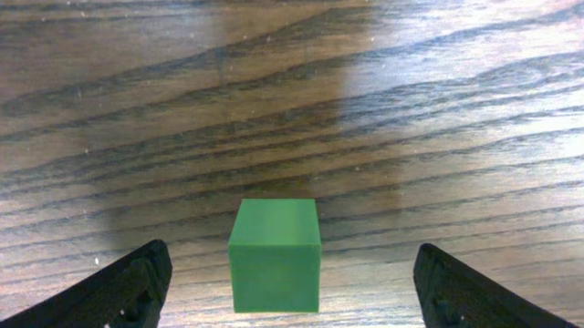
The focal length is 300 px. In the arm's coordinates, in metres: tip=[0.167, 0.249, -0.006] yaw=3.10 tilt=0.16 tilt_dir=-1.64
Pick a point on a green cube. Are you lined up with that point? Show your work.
Green cube: at (275, 255)
Going straight down, the gripper lands at: (291, 258)
Error right in the image ≈ -0.005 m
Error up in the image ≈ 0.012 m
Image right, in the arm's axes = (cos(yaw), sin(yaw)) = (cos(3.10), sin(3.10)) = (-0.999, 0.042)
Image up, in the arm's axes = (-sin(yaw), cos(yaw)) = (-0.042, -0.999)
Move = error right × image right + error up × image up = -0.005 × (-0.999, 0.042) + 0.012 × (-0.042, -0.999) = (0.004, -0.012) m
New position = tip + move = (0.167, 0.249) + (0.004, -0.012) = (0.171, 0.237) m
Length of the move = √(0.004² + (-0.012)²) = 0.013 m
Lined up (within 0.02 m)? 0.013 < 0.02, so yes
